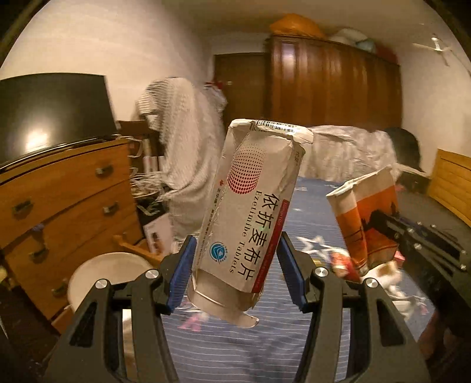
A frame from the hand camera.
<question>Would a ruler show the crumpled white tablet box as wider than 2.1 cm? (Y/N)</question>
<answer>Y.</answer>
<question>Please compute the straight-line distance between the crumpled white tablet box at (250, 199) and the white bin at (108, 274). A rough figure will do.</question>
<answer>About 48 cm.</answer>
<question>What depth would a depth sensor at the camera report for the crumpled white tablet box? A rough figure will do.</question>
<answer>The depth is 10 cm.</answer>
